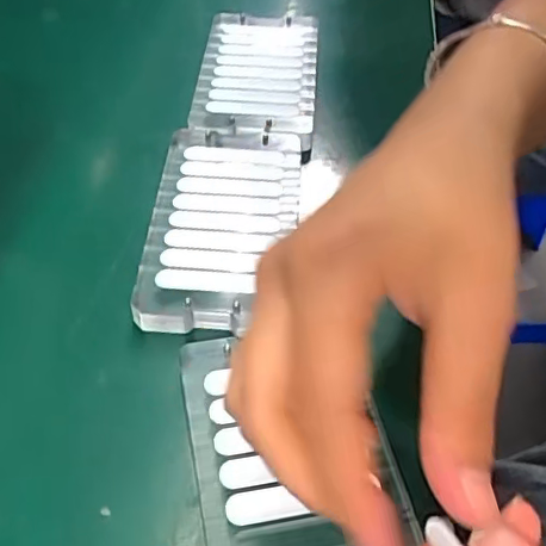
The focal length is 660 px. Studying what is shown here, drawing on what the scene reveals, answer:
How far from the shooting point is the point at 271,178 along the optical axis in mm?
328

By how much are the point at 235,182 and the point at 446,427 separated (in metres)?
0.185

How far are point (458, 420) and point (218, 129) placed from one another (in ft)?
0.743

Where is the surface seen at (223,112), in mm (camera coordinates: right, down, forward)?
(-27, -88, 360)

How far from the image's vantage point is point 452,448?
0.170 meters

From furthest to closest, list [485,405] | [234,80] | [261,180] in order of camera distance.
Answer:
[234,80] > [261,180] > [485,405]

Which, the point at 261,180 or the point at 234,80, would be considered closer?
the point at 261,180

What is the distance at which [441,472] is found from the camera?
0.168m

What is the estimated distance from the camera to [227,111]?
36.0 cm

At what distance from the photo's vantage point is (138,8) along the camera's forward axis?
1.531ft

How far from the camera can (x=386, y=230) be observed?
18.1cm

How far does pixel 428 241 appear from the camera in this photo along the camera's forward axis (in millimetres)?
184

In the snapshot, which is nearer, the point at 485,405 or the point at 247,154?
the point at 485,405

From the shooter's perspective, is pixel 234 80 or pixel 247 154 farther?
pixel 234 80

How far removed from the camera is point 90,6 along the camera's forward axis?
45.6cm

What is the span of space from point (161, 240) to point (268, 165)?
7.2 cm

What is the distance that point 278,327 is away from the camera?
7.32 inches

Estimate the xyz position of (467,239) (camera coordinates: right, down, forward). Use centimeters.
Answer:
(5.3, -1.0, 18.6)

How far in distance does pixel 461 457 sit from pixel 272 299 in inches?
2.48

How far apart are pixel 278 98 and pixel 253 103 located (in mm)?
15

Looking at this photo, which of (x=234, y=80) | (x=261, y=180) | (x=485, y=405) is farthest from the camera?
(x=234, y=80)

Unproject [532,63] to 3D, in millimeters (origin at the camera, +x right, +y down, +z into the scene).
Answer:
(94, -76, 245)

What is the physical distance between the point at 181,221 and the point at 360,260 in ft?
0.487
